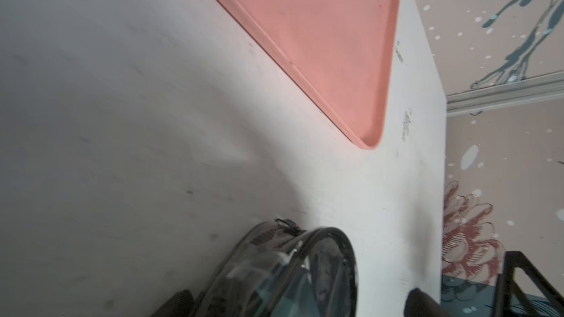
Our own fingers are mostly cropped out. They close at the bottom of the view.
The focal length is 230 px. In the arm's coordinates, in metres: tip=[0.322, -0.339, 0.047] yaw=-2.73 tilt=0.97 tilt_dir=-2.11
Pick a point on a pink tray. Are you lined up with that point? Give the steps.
Pink tray: at (321, 22)
Where the gripper would land if lowered vertically: (242, 278)
Gap right in the image ≈ 0.064 m
Gap up in the image ≈ 0.155 m
Image right, in the arm's axes = (cos(yaw), sin(yaw)) = (cos(-2.73), sin(-2.73)) = (-0.916, -0.400)
Image up, in the arm's axes = (-sin(yaw), cos(yaw)) = (0.400, -0.916)
Move = gap right · image right + gap up · image up = 0.064 · (-0.916, -0.400) + 0.155 · (0.400, -0.916) = (0.003, -0.168) m
Goal = tip + move = (0.322, -0.339) + (0.003, -0.168) = (0.325, -0.507) m
Length of the move = √(0.003² + (-0.168)²) = 0.168 m
Lined up (within 0.02 m)? 0.168 ≥ 0.02, so no
